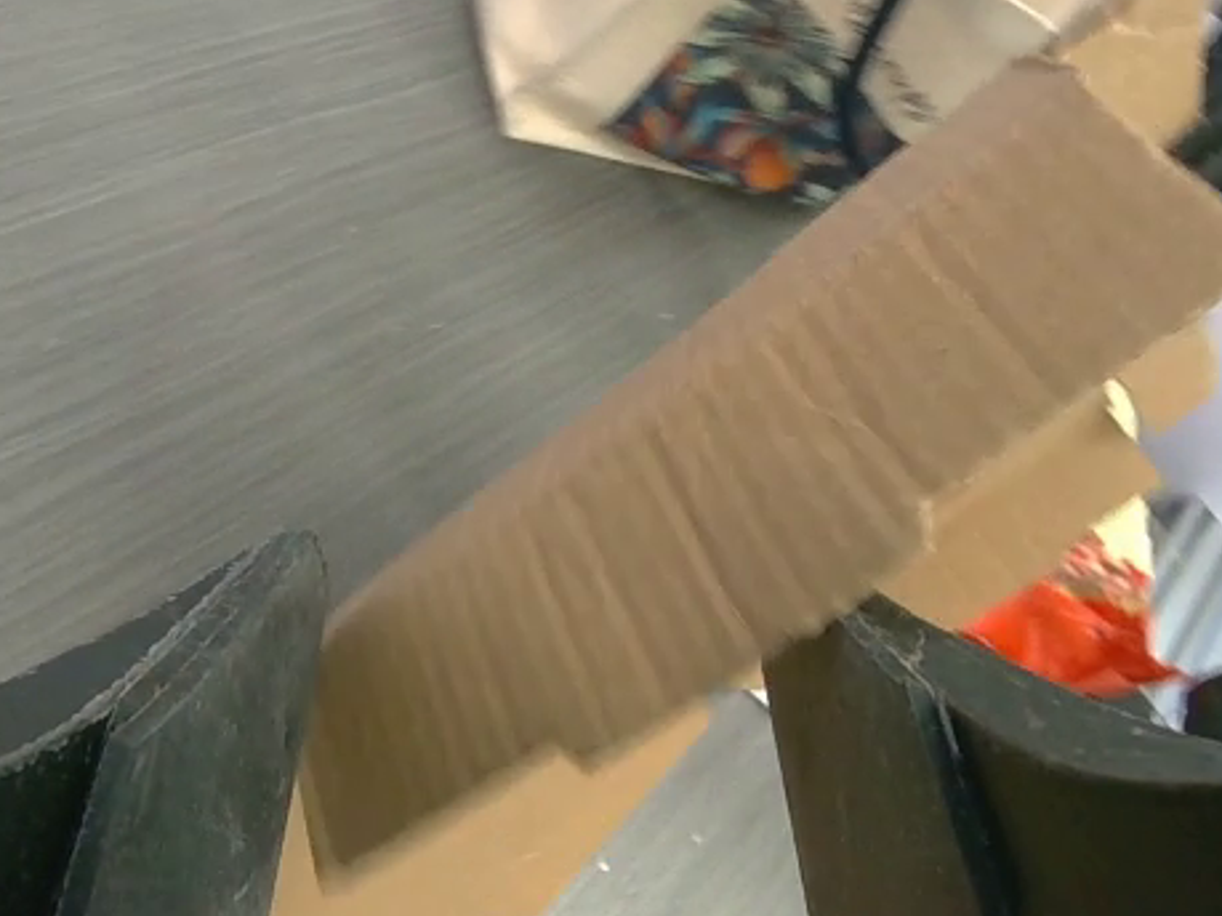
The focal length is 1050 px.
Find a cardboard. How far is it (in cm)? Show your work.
Location: (805, 454)
Opposite edges: (341, 870), (1197, 179)
Apparent span = √((1197 - 341)² + (870 - 179)²) = 1100 px
Real span ≈ 12.9 cm
Depth = focal length · real span / apparent span = 1050 · 12.9 / 1100 = 12.3 cm
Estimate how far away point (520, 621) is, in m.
0.130
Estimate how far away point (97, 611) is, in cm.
38.6
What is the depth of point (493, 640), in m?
0.131
